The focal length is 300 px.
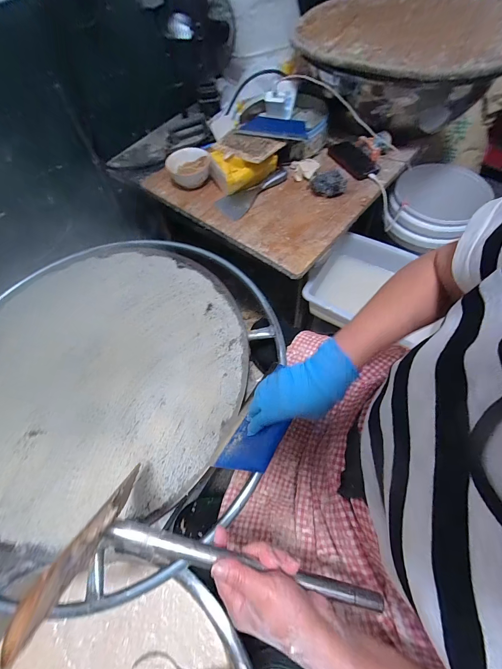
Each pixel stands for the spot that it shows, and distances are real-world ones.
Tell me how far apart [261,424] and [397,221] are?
2.817 ft

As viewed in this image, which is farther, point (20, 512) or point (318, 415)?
point (20, 512)

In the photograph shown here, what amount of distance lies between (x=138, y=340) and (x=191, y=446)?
0.761 feet

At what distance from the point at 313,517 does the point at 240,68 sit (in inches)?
55.44

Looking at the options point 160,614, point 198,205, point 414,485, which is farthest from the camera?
point 198,205

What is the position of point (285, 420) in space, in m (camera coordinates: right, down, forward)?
(0.045, 0.111, 0.388)

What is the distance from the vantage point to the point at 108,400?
0.525m

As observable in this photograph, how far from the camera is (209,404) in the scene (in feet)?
1.660

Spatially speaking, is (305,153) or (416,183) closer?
(305,153)

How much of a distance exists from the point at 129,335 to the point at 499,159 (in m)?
1.724

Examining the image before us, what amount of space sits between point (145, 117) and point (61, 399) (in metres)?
1.133

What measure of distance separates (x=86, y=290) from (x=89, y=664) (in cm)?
71.2

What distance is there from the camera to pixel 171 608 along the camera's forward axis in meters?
0.602

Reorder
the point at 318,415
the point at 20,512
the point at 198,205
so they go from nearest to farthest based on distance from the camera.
the point at 318,415
the point at 20,512
the point at 198,205

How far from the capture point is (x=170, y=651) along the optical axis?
0.573 metres

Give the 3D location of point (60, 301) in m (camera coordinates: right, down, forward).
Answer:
(-0.397, -0.070, 0.614)

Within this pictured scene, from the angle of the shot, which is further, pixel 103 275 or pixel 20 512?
pixel 103 275

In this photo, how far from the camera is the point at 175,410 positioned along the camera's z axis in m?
0.506

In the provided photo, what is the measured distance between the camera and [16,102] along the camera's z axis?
795 millimetres

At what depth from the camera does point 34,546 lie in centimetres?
42.5

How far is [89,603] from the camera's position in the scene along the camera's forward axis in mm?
424

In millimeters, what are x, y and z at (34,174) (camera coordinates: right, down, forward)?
(-674, -500, 905)

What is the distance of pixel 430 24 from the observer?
705 millimetres
